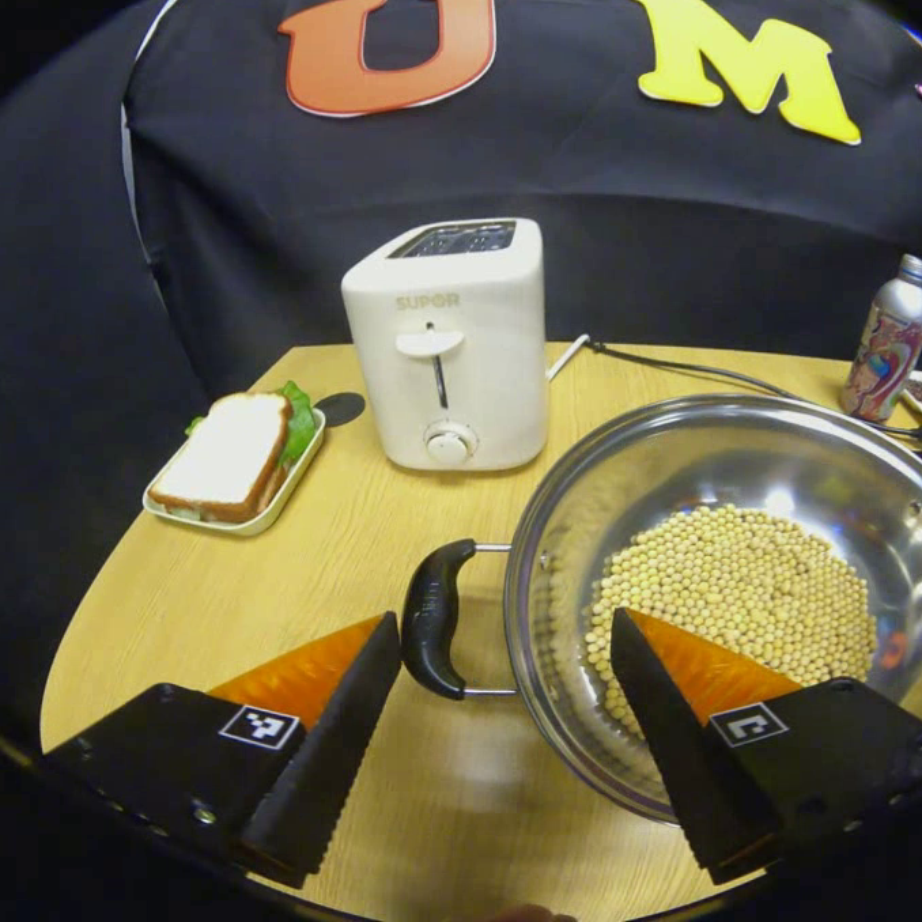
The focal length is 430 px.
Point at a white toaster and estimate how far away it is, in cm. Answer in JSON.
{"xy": [441, 294], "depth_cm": 21.3}
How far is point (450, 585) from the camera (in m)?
0.15
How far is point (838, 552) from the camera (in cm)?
20.9
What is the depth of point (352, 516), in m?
0.27
